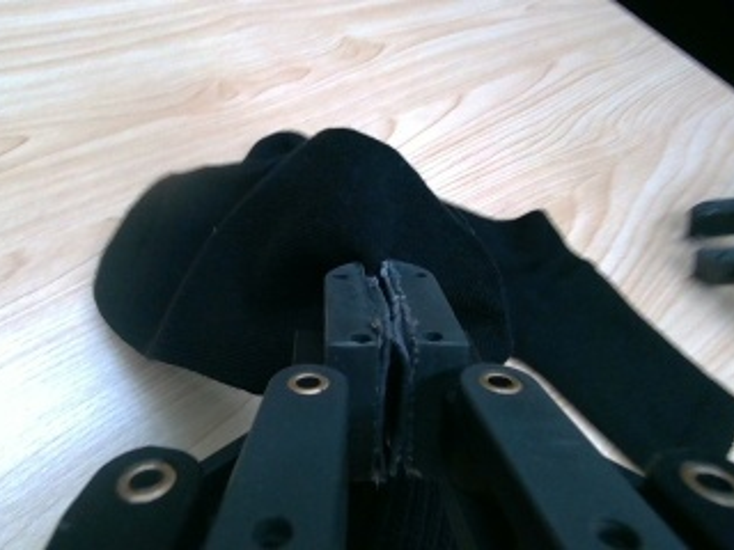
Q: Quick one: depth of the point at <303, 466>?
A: 5.6 cm
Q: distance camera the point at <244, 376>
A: 13.5 cm
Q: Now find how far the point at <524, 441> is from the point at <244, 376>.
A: 9.1 cm
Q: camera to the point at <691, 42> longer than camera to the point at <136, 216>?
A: Yes
